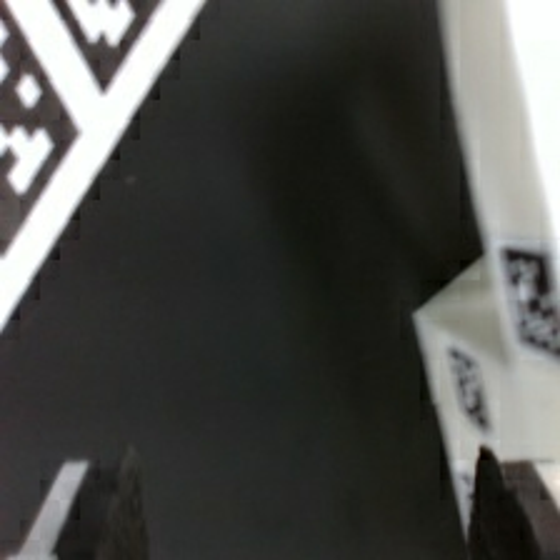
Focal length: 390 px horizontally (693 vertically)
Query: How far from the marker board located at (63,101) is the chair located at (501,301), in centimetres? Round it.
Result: 18
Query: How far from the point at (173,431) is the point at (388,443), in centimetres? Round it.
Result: 11
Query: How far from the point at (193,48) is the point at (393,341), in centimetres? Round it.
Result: 13
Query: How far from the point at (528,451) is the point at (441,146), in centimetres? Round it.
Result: 10
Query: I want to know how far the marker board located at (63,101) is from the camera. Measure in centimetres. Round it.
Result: 17
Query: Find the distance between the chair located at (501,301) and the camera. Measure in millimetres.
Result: 135
